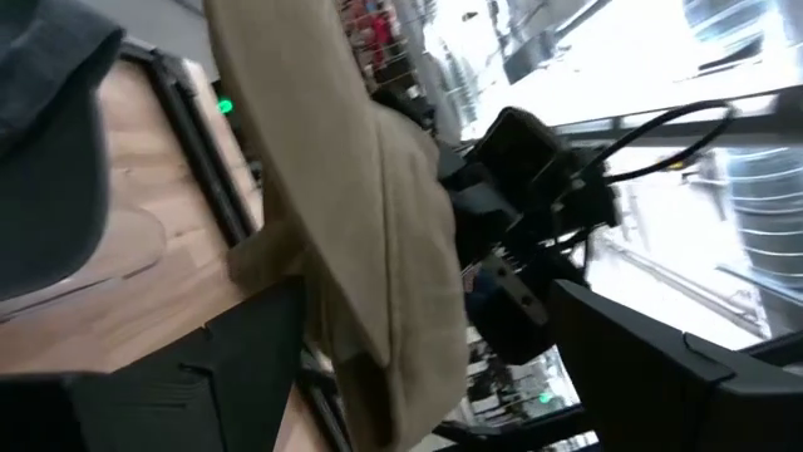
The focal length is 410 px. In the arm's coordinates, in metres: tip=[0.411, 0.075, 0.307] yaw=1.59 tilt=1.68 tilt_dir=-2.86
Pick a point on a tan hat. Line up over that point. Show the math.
Tan hat: pixel (358, 231)
Going straight down, the gripper lands: left of the image
Offset right in the image ~ -0.026 m, after correcting for the viewing angle (in raw pixels, the point is right of the landing spot)
Offset up in the image ~ 0.015 m
Image right, in the arm's axes = (cos(yaw), sin(yaw)) = (cos(1.59), sin(1.59)) = (-0.019, 1.000)
Image up, in the arm's axes = (-sin(yaw), cos(yaw)) = (-1.000, -0.019)
Move = offset right * image right + offset up * image up = -0.026 * (-0.019, 1.000) + 0.015 * (-1.000, -0.019) = (-0.015, -0.026) m
New position = tip + move = (0.411, 0.075) + (-0.015, -0.026) = (0.396, 0.049) m
Length of the move = sqrt((-0.015)**2 + (-0.026)**2) = 0.030 m
Lined up already (within 0.02 m)? 0.030 >= 0.02, so no
